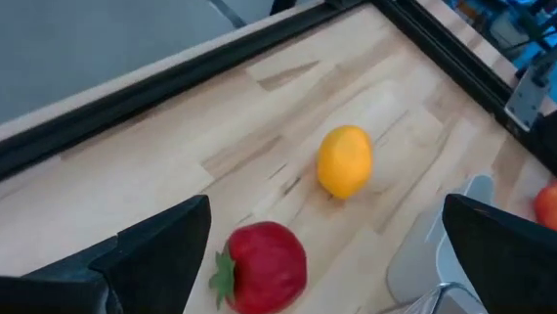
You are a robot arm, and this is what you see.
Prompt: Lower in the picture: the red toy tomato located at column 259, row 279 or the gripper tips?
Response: The red toy tomato located at column 259, row 279.

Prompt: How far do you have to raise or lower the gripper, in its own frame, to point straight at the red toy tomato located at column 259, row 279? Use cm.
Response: 9.4 centimetres down.

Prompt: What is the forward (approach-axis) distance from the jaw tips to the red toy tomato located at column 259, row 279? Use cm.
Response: About 7.4 centimetres.

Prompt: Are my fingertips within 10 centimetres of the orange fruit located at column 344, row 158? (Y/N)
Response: N.

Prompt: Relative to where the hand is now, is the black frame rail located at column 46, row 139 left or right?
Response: Left.

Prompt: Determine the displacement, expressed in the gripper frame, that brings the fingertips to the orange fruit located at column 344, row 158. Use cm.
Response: 3.3 centimetres right; 4.9 centimetres down; 18.4 centimetres forward.

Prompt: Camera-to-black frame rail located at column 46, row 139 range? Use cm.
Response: About 24.7 centimetres.

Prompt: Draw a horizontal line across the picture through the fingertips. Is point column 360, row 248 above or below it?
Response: Below.

